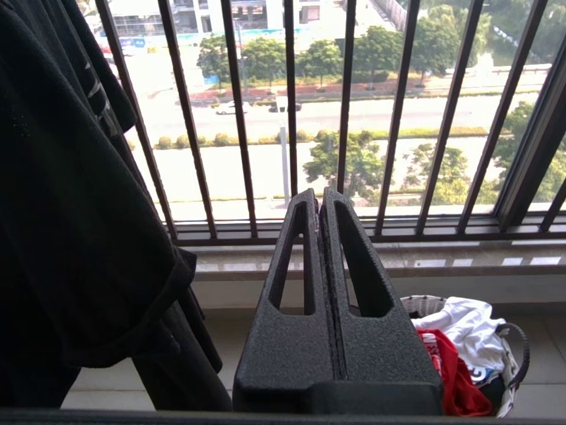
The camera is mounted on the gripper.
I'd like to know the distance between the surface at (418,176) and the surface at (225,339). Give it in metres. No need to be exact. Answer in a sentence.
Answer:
Between the surface at (418,176) and the surface at (225,339), the distance is 0.80 metres.
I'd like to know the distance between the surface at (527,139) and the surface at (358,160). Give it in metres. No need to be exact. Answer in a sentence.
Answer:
Between the surface at (527,139) and the surface at (358,160), the distance is 0.45 metres.
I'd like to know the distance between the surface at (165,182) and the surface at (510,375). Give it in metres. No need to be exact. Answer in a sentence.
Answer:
Between the surface at (165,182) and the surface at (510,375), the distance is 0.98 metres.
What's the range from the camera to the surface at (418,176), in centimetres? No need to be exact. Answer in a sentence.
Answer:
Along the camera's viewing axis, the surface at (418,176) is 107 centimetres out.
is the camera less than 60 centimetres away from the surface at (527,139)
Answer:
No
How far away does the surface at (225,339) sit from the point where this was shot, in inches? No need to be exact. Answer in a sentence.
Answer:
In this image, the depth of the surface at (225,339) is roughly 50 inches.
